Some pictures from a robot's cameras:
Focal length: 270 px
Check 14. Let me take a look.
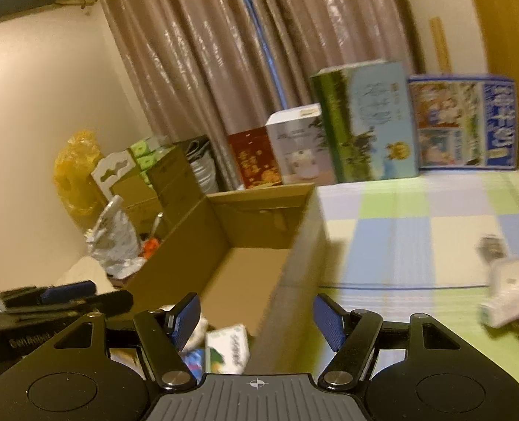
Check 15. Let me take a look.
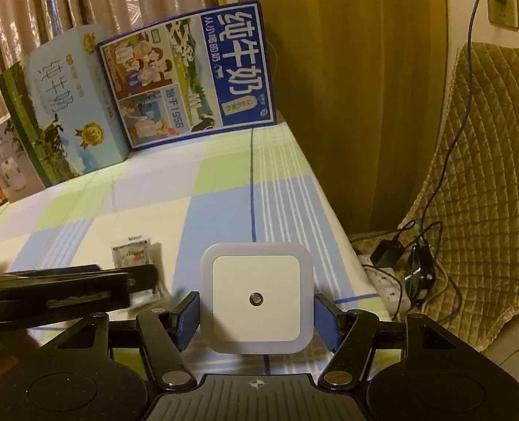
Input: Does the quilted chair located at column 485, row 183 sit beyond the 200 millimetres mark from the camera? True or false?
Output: true
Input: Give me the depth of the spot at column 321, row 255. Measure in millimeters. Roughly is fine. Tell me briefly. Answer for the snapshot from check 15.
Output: Close to 236 millimetres.
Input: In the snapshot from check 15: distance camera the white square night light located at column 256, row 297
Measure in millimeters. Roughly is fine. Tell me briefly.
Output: 133 millimetres or so.
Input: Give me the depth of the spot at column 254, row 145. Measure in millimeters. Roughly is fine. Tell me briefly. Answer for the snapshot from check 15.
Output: Estimated at 419 millimetres.
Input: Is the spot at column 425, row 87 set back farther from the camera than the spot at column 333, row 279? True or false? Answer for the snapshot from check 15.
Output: true
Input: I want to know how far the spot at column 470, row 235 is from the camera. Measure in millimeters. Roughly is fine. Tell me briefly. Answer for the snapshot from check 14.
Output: Roughly 377 millimetres from the viewpoint.
